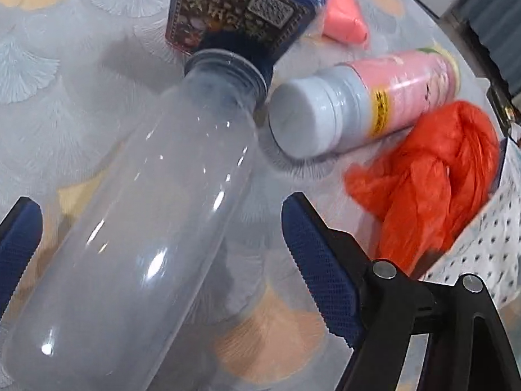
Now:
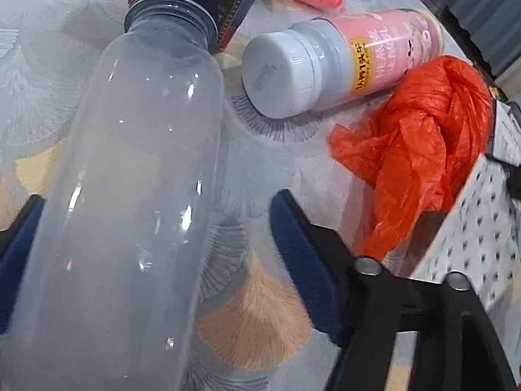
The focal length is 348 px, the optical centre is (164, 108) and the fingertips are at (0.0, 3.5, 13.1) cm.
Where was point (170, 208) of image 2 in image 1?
[192, 236]
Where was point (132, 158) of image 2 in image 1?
[165, 195]
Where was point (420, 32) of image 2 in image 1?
[438, 75]
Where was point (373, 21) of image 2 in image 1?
[394, 66]
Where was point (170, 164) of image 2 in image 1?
[199, 200]
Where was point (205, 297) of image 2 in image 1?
[223, 318]
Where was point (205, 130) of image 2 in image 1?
[235, 172]
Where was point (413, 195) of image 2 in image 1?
[415, 237]
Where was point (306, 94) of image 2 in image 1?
[327, 138]
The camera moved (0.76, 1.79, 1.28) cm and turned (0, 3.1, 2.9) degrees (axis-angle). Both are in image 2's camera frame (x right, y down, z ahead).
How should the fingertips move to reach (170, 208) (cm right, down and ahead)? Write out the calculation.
In image 1: (192, 236)
Lens distortion: too large to triangulate
Depth by eye ≈ 11.3 cm
Right of the camera = (x - centre x) * depth / focal length = (170 - 164) * 11.3 / 348 = 0.2 cm
Down from the camera = (y - centre y) * depth / focal length = (208 - 108) * 11.3 / 348 = 3.2 cm
From the fingertips = (right, down, depth) - fingertips = (0.2, 3.2, 11.3) - (0.0, 3.5, 13.1) = (0.2, -0.3, -1.8) cm
Between the fingers? yes
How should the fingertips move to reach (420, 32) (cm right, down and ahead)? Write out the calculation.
In image 1: (438, 75)
Lens distortion: too large to triangulate
Depth by eye ≈ 17.6 cm
Right of the camera ≈ 16.6 cm
Down from the camera ≈ -4.9 cm
From the fingertips = (right, down, depth) - fingertips = (16.6, -4.9, 17.6) - (0.0, 3.5, 13.1) = (16.6, -8.4, 4.5) cm
Between the fingers? no
